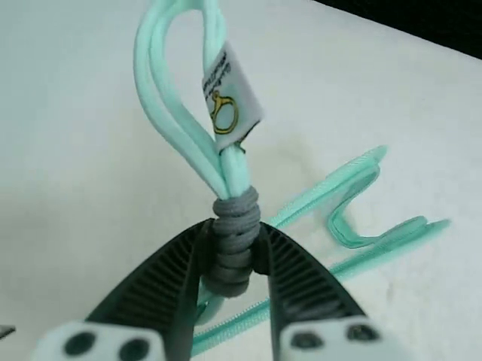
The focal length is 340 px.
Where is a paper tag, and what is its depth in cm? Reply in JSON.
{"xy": [235, 109], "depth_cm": 11.4}
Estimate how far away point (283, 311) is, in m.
0.088
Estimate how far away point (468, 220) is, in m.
0.291
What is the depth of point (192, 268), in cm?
10.9
